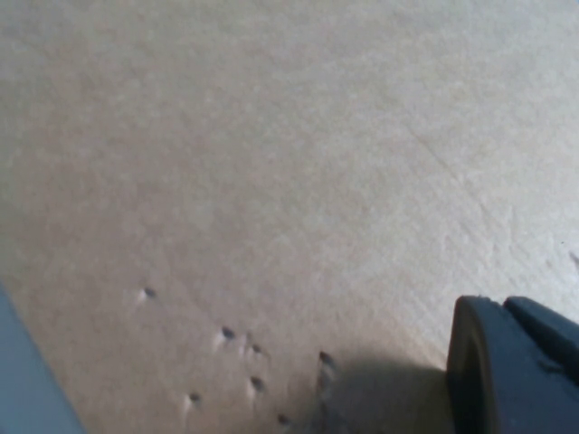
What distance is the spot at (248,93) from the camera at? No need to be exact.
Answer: The z-distance from the camera to the spot at (248,93) is 15 cm.
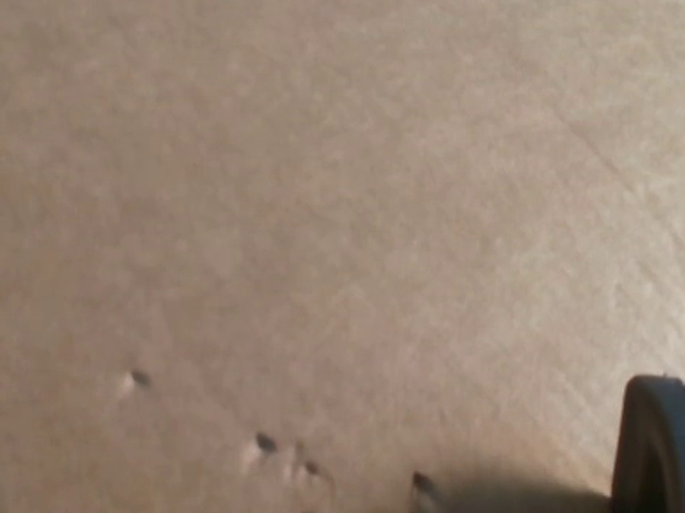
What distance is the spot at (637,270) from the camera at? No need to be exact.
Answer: The z-distance from the camera to the spot at (637,270) is 15 cm.
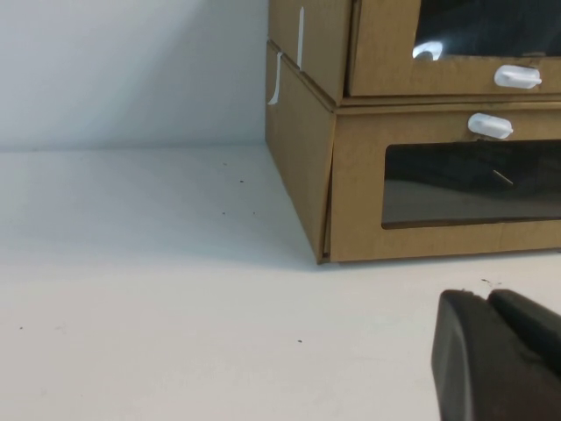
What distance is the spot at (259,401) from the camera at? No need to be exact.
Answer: The z-distance from the camera to the spot at (259,401) is 34 cm.
